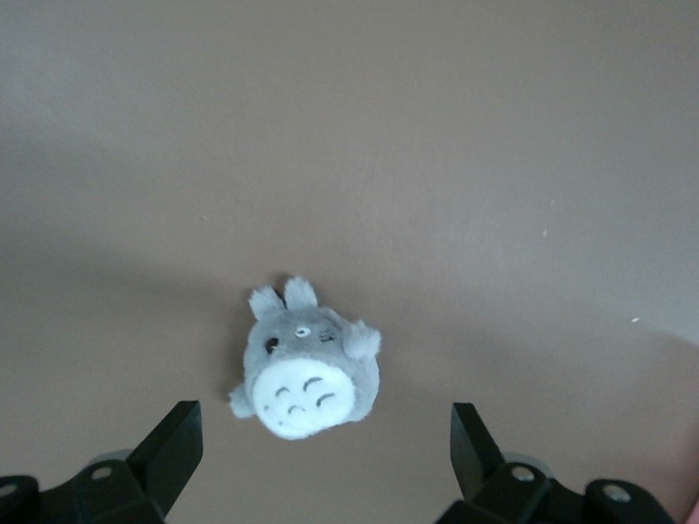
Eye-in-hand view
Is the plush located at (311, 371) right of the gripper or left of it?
left
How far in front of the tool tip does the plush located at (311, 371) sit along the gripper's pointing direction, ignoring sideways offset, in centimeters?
7.1
